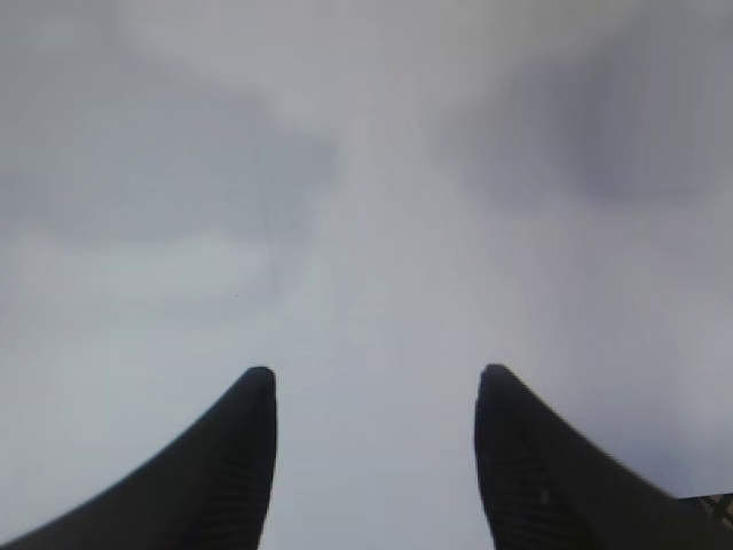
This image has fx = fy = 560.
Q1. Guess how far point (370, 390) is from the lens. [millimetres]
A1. 267 millimetres.

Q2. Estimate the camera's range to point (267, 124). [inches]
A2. 9.8 inches.

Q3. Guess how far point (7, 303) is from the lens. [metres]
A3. 0.249 metres.

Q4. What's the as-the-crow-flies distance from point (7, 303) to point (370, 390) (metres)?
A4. 0.166 metres.

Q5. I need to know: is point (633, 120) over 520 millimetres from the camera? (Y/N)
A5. N.

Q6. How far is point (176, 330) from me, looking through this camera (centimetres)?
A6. 25.7 centimetres.

